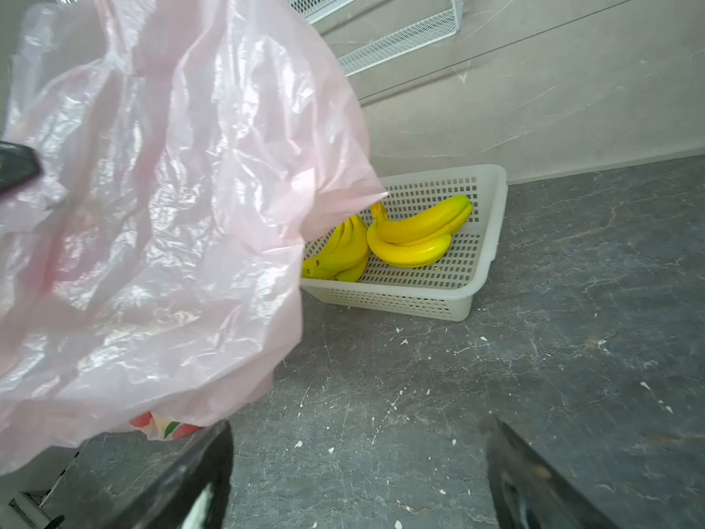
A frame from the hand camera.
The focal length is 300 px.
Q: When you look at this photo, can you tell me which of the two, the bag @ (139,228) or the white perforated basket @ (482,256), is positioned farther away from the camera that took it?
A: The white perforated basket
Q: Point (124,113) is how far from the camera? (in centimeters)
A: 17.1 centimeters
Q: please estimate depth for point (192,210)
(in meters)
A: 0.164 meters
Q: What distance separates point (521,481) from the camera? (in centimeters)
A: 7.3 centimeters
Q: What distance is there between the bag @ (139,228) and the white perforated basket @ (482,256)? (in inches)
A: 13.0 inches
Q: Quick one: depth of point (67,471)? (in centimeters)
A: 55.2 centimeters
